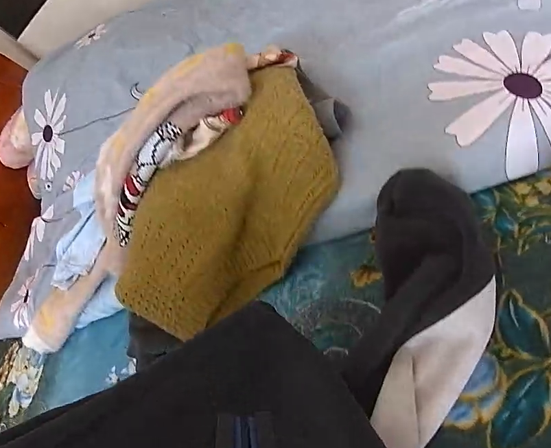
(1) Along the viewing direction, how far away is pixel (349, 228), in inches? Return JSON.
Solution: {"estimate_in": 16.9}
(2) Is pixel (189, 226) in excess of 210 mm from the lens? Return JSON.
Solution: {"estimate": true}
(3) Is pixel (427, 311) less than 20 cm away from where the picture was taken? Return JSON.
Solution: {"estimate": false}
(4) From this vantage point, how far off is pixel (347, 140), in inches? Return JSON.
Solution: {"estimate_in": 18.3}
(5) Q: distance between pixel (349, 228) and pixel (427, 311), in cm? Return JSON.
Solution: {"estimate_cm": 15.0}
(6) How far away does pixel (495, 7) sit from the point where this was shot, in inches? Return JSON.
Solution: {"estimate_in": 17.4}
